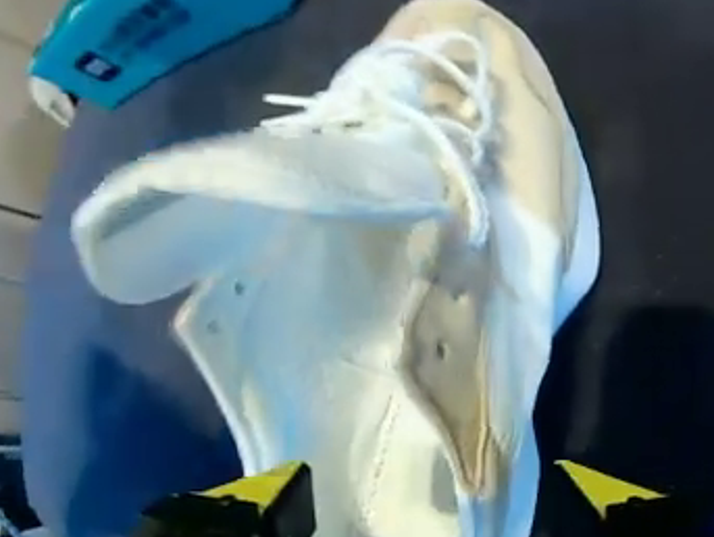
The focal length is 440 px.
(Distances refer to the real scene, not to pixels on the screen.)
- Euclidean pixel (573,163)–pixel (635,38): 10.9 centimetres
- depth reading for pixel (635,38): 17.4 centimetres
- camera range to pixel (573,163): 14.6 centimetres
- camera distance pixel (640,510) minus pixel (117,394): -29.9 centimetres
